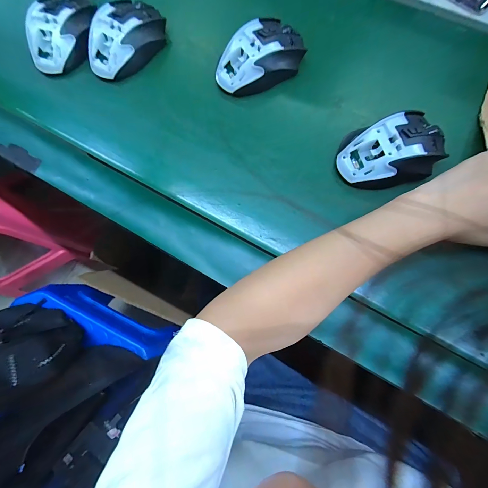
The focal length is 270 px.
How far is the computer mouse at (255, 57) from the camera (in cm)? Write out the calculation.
Opposite edges: (220, 56), (304, 56)
Real size ≈ 10.1 cm
Size in the image = 304 − 220 = 84 px
Depth = focal length × real size / size in the image = 270 × 10.1 / 84 = 32.5 cm
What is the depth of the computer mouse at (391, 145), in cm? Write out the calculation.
Opposite edges: (334, 164), (444, 138)
Real size ≈ 12.2 cm
Size in the image = √((444 − 334)² + (164 − 138)²) = 113 px
Depth = focal length × real size / size in the image = 270 × 12.2 / 113 = 29.2 cm
